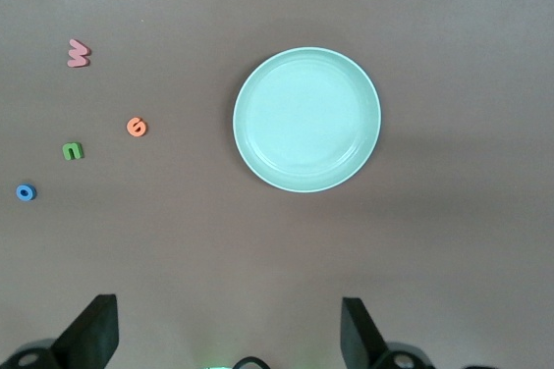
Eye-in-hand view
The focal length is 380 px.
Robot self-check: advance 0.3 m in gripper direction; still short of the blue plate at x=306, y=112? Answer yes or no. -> yes
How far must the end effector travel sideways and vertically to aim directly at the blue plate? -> Move 0.082 m right and 0.093 m up.
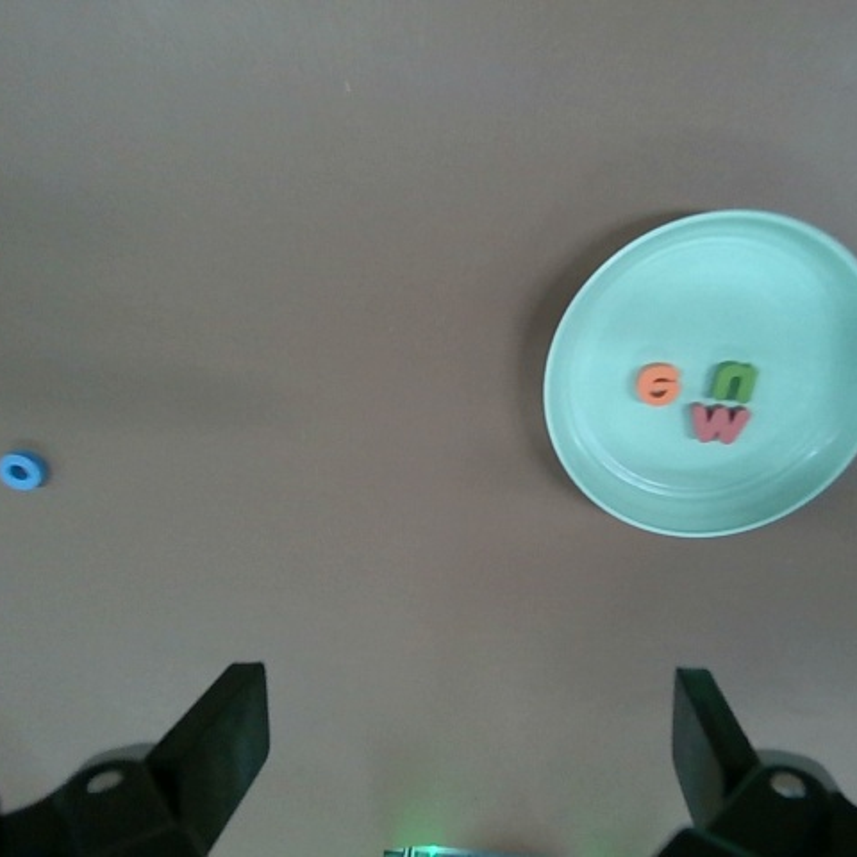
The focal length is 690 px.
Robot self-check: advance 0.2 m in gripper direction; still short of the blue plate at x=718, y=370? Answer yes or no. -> yes
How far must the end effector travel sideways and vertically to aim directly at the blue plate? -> Move 0.130 m right and 0.067 m up.
